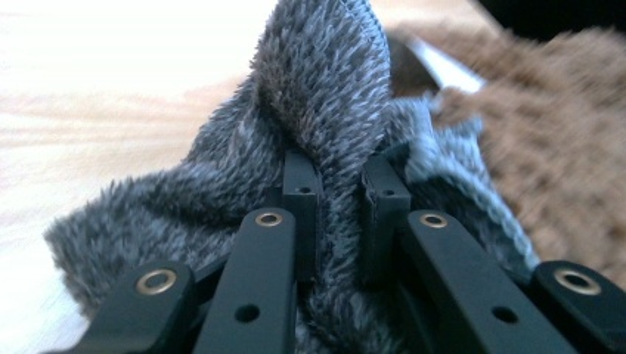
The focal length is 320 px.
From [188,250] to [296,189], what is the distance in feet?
0.142

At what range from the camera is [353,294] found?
0.088 metres

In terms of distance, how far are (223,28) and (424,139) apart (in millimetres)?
194

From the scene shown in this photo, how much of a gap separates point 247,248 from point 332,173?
0.133ft

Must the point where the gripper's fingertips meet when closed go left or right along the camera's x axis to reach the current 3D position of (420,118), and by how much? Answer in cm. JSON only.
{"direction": "right", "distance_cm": 3.2}

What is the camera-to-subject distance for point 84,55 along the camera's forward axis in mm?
178

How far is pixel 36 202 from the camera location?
0.133 meters

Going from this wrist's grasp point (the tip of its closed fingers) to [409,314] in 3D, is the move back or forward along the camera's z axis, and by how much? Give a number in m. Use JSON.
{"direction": "back", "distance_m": 0.035}

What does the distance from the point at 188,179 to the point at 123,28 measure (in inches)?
6.08

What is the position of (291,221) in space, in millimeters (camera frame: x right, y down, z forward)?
(-5, 10, 75)

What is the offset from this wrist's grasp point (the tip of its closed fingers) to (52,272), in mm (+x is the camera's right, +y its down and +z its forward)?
(-106, 42, 16)

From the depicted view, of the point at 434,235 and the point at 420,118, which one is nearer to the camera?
the point at 434,235

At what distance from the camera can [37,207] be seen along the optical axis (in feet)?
0.435

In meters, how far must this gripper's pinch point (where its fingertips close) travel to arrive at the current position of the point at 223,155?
0.037

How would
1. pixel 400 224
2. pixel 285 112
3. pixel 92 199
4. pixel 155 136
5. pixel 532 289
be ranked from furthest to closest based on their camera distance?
pixel 155 136 > pixel 92 199 > pixel 285 112 > pixel 400 224 > pixel 532 289

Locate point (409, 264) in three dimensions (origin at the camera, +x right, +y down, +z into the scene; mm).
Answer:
(24, 21, 78)

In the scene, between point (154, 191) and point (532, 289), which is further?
point (154, 191)

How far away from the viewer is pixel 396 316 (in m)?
0.084

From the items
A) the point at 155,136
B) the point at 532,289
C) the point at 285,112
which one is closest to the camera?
the point at 532,289

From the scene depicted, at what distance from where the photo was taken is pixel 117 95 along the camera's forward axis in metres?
0.173

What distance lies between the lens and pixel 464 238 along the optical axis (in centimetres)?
7.0

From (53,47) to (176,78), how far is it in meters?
0.063

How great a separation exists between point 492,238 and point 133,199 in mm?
107

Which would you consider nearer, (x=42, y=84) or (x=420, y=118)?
(x=420, y=118)

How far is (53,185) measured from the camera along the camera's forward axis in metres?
0.139

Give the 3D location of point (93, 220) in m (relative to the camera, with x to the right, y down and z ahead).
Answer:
(-0.067, 0.013, 0.098)

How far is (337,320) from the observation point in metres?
0.086
